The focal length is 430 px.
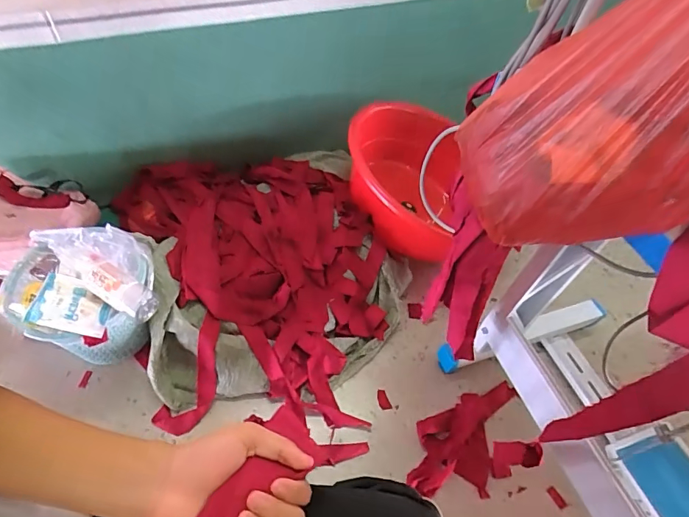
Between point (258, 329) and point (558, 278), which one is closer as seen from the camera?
point (558, 278)

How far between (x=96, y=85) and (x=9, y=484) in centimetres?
98.6

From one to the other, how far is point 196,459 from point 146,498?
0.043 m

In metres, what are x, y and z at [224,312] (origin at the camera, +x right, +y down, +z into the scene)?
(-0.286, 0.128, 1.018)

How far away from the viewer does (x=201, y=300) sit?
1.012m

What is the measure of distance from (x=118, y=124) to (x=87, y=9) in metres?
0.395

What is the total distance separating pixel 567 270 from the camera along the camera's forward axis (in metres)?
0.817

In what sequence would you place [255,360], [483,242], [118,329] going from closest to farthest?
[483,242] → [118,329] → [255,360]

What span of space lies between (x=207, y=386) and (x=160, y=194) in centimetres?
55.7

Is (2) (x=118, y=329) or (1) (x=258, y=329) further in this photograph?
(1) (x=258, y=329)

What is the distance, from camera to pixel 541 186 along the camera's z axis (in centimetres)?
41.3

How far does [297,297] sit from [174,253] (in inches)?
12.81

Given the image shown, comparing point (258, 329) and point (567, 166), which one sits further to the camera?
point (258, 329)

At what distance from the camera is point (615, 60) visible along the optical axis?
353 millimetres

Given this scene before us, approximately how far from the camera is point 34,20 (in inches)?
33.68

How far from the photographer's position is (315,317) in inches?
42.30

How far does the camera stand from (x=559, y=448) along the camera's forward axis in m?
0.825

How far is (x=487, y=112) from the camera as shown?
450 millimetres

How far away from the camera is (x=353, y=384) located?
1065 millimetres

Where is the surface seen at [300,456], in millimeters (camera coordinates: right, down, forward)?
(-38, 171, 378)

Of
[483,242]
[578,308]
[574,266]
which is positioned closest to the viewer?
[483,242]

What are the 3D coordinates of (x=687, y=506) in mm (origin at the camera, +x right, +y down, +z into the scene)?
(700, 507, 926)

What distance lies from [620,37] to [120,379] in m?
1.103
